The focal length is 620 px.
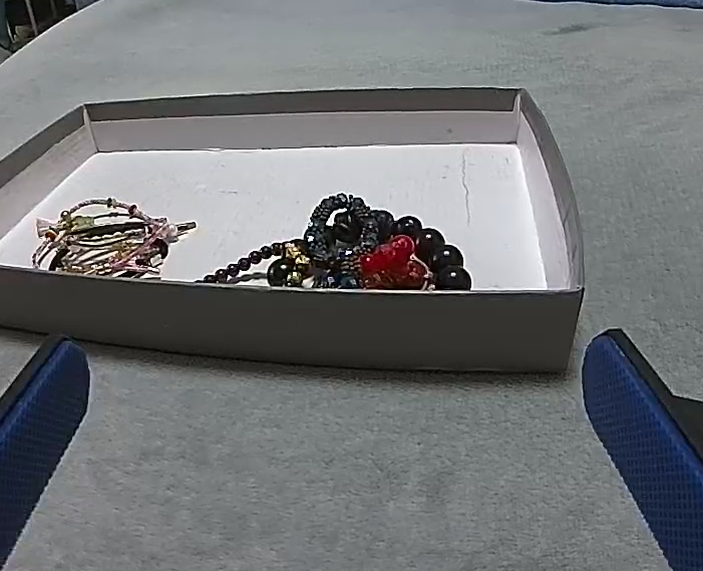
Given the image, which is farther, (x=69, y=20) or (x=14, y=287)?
(x=69, y=20)

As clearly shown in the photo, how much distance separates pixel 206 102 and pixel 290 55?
22.5cm

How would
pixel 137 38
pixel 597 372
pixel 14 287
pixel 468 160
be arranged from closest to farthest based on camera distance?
pixel 597 372, pixel 14 287, pixel 468 160, pixel 137 38

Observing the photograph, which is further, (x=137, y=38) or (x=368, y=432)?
(x=137, y=38)

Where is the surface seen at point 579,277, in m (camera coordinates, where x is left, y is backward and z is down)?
(-0.075, -0.195, -0.001)

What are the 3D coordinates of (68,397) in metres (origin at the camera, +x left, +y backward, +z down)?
(0.051, -0.104, 0.022)

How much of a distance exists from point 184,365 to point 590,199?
218mm

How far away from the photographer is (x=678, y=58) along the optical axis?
19.39 inches

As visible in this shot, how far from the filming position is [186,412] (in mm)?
207

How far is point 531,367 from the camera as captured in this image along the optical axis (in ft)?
0.683

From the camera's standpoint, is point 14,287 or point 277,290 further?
point 14,287

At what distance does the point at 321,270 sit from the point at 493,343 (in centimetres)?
7.7

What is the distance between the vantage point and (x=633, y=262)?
258mm

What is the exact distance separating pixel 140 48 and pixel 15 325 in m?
0.494

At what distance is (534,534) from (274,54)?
1.722ft

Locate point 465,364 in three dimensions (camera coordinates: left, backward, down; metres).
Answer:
(-0.039, -0.211, 0.028)

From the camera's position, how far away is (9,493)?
8.0cm

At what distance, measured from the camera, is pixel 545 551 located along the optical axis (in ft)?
0.505

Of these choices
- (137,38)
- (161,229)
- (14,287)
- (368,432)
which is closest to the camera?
(368,432)

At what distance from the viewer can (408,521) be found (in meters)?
0.168

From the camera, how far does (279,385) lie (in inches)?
8.51

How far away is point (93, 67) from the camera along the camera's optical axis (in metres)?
0.586

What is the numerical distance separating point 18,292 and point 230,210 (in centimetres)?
12.6
